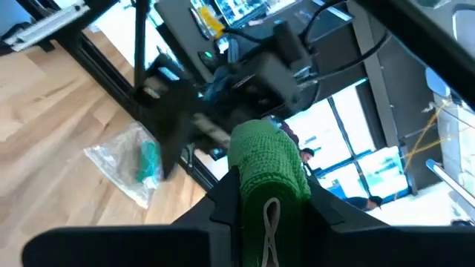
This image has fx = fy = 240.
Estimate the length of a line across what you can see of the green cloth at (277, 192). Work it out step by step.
Physical size ≈ 2.3 cm
Opposite edges: (241, 198), (309, 188)
Size in pixels = √((309 - 241)² + (198 - 188)²) = 69 px
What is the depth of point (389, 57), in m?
3.244
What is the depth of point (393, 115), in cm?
354.1
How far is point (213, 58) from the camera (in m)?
1.006
